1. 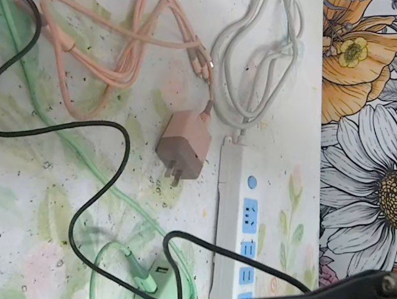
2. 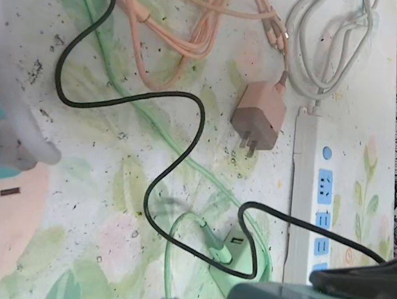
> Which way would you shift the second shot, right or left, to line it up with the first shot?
left
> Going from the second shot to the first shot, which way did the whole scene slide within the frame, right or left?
left
